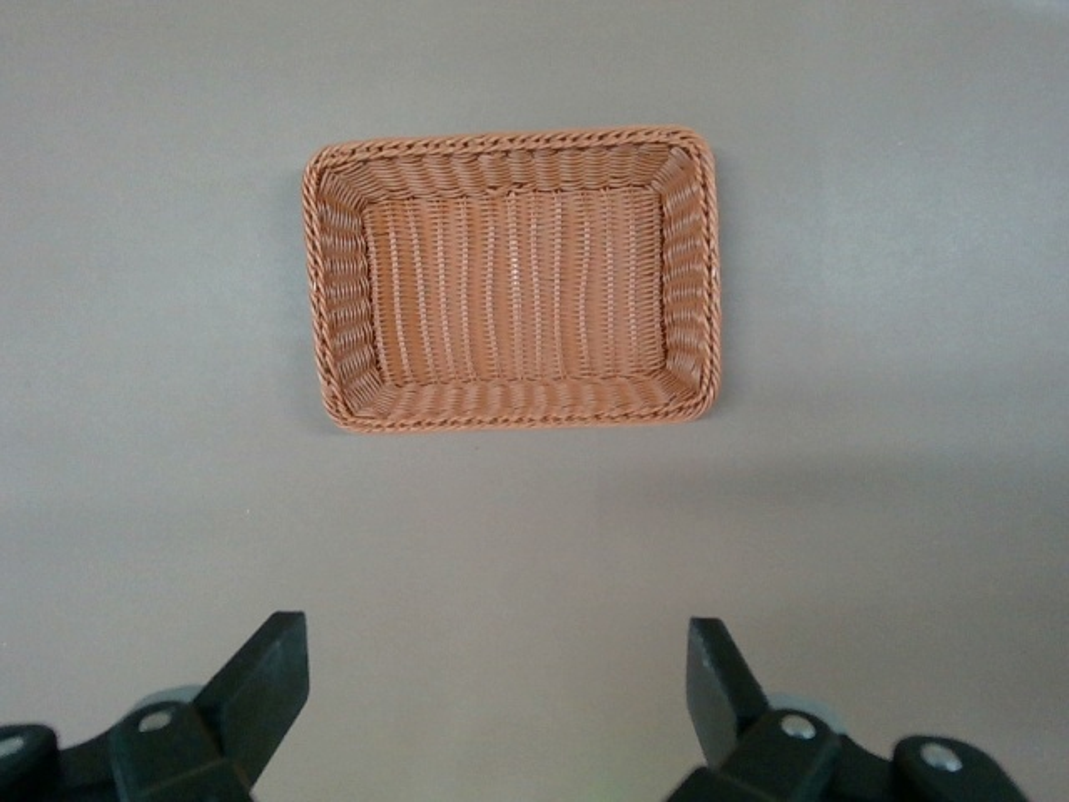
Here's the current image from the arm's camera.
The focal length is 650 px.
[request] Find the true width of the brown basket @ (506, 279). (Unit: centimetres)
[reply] 24.4 centimetres
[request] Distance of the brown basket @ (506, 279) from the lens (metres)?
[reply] 0.601 metres
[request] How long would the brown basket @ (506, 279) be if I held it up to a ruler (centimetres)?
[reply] 34.3 centimetres
